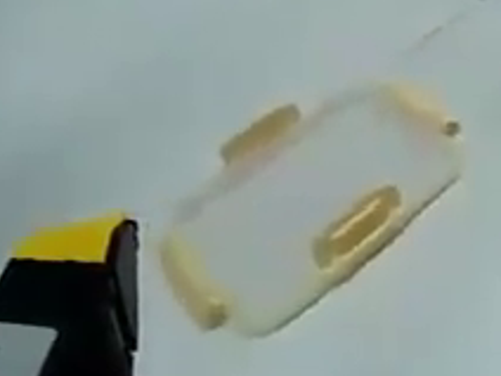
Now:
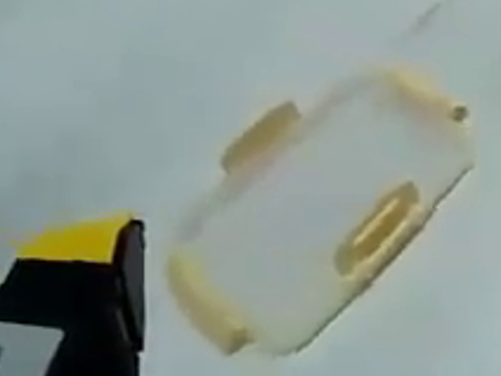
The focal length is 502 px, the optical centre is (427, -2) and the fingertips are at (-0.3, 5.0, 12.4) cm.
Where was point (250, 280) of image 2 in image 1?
[236, 265]
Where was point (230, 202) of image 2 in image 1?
[230, 190]
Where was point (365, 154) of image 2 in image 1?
[361, 157]
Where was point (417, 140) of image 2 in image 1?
[411, 149]
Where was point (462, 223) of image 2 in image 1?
[446, 229]
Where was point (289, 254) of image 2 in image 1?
[274, 243]
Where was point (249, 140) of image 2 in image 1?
[251, 135]
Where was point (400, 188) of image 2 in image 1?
[381, 191]
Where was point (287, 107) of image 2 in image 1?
[289, 109]
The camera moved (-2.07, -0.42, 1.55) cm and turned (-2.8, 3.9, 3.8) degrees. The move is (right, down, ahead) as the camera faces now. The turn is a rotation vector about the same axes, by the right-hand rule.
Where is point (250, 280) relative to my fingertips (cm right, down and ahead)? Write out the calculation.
Same point in image 1: (236, 265)
Lens distortion: large, but it mostly cancels out here
With the camera's turn undone = (236, 265) rotated by (2.8, -3.9, -3.8) degrees = (219, 254)
Shift in x = 219 - 250 = -31 px
Pixels from centre = 219 - 427 = -208 px
Depth = (focal length · move right - pixels from centre · move ahead) / shift = (502 · (-2.07) - (-208) · 1.55) / (-31) = (-1039.14 - (-322.4)) / (-31) = -716.74 / (-31) = 23.1 cm
Right of the camera ≈ -9.7 cm
Down from the camera ≈ 15.4 cm
From the fingertips = (right, down, depth) - fingertips = (-9.7, 15.4, 23.1) - (-0.3, 5.0, 12.4) = (-9.4, 10.4, 10.7) cm
Between the fingers? no
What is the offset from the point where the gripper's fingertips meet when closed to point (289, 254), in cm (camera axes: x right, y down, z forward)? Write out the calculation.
Same point in image 1: (274, 243)
Lens distortion: large, but it mostly cancels out here
With the camera's turn undone = (274, 243) rotated by (2.8, -3.9, -3.8) degrees = (256, 229)
Shift in x = 256 - 289 = -33 px
Pixels from centre = 256 - 427 = -171 px
Depth = (focal length · move right - pixels from centre · move ahead) / shift = (502 · (-2.07) - (-171) · 1.55) / (-33) = (-1039.14 - (-265.05)) / (-33) = -774.09 / (-33) = 23.5 cm
Right of the camera ≈ -7.3 cm
Down from the camera ≈ 13.6 cm
From the fingertips = (right, down, depth) - fingertips = (-7.3, 13.6, 23.5) - (-0.3, 5.0, 12.4) = (-7.0, 8.6, 11.1) cm
Between the fingers? no
